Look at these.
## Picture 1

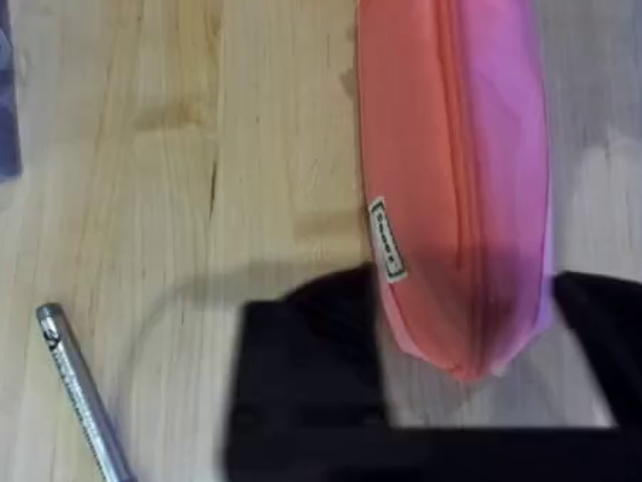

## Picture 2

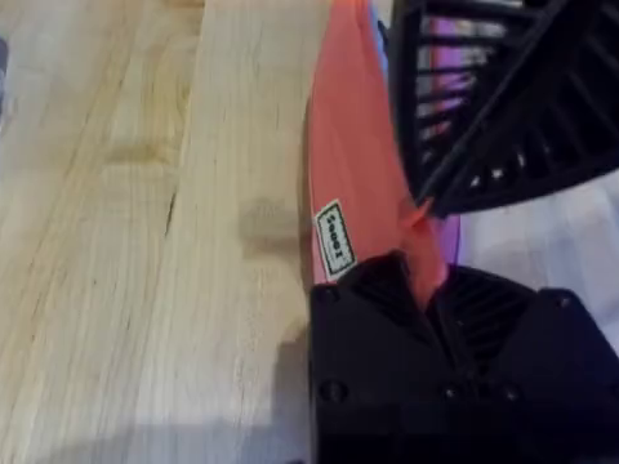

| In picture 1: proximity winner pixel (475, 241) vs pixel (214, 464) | pixel (475, 241) |
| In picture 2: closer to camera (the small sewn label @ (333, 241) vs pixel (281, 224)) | the small sewn label @ (333, 241) |
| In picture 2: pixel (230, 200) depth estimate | 28.9 centimeters |
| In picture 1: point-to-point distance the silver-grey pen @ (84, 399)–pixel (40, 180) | 12.2 centimeters |
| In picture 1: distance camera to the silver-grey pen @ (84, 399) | 26.3 centimeters |
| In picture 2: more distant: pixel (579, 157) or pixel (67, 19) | pixel (67, 19) |
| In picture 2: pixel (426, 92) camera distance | 12.3 centimeters |
